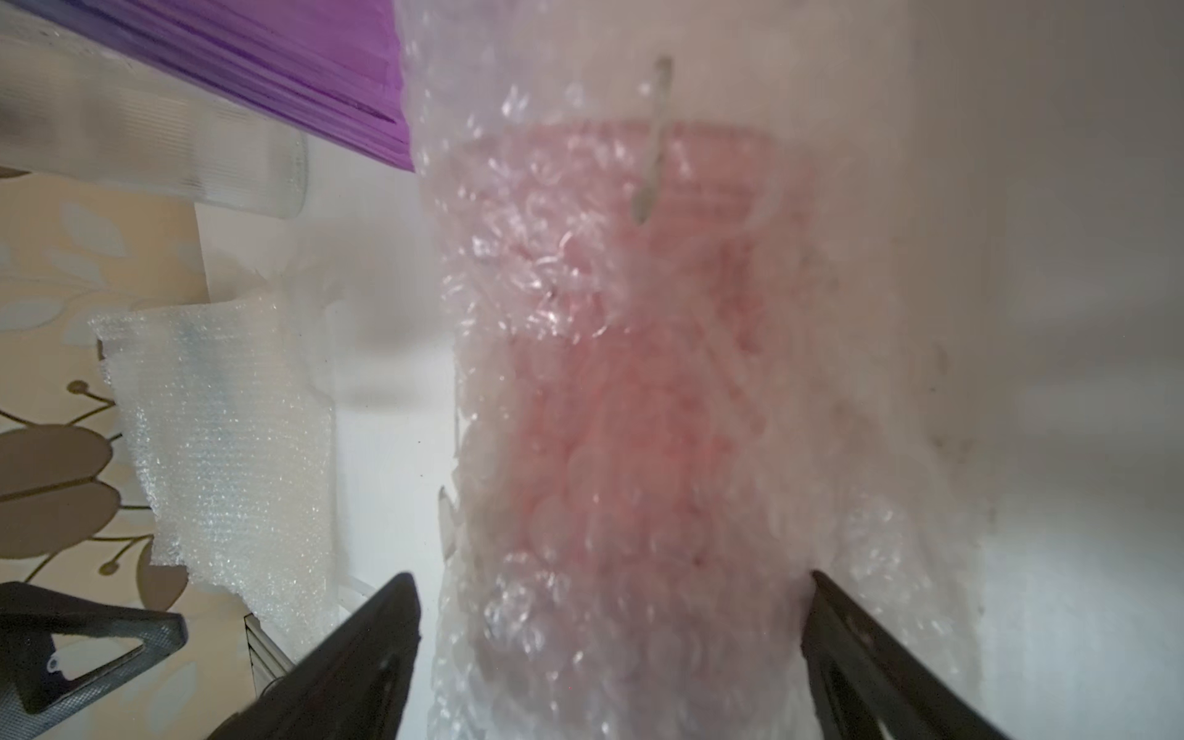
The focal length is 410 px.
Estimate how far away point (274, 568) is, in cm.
45.8
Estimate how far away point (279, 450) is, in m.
0.42
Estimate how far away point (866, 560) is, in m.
0.13
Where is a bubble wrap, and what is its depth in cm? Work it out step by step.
Position in the image: (228, 422)
Endpoints: (195, 305), (281, 631)
Apparent span = √((281 − 195)² + (631 − 305)²) = 337 px
Real span ≈ 35.6 cm
Distance = focal length × real span ÷ apparent span = 410 × 35.6 ÷ 337 = 43.3 cm
